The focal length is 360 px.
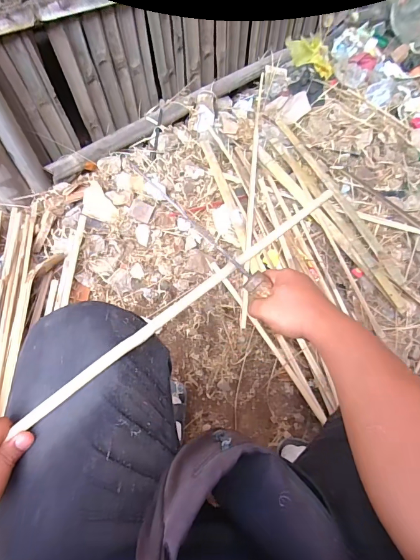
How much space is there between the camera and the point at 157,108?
0.973 m

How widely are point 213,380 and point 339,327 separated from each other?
1.517ft

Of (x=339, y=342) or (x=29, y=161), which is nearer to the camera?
(x=339, y=342)

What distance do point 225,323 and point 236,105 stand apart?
70.9 centimetres

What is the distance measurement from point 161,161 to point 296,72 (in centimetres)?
57.4

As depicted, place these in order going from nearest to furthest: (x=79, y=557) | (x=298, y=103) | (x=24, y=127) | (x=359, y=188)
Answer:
(x=79, y=557)
(x=24, y=127)
(x=359, y=188)
(x=298, y=103)

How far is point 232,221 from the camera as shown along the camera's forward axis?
891 millimetres

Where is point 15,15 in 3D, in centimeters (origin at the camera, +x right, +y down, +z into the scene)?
(-35.5, -48.1, 65.4)

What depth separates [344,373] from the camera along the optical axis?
0.345 meters

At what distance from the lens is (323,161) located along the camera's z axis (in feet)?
3.202

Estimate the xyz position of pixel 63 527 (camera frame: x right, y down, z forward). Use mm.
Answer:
(-130, 220, 319)

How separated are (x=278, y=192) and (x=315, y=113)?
0.334 meters

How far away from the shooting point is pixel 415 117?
3.388ft

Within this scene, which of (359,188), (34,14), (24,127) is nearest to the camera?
(34,14)

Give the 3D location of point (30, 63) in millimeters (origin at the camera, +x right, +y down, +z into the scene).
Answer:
(-364, -440, 729)

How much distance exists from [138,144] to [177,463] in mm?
826

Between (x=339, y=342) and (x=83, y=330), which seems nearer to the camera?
(x=339, y=342)

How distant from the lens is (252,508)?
0.320 m

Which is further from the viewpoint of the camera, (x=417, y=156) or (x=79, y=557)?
(x=417, y=156)

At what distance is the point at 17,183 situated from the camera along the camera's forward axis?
0.837 m

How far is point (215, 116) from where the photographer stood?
41.01 inches

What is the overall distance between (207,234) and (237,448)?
2.156 feet

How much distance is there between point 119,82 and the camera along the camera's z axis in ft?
2.893
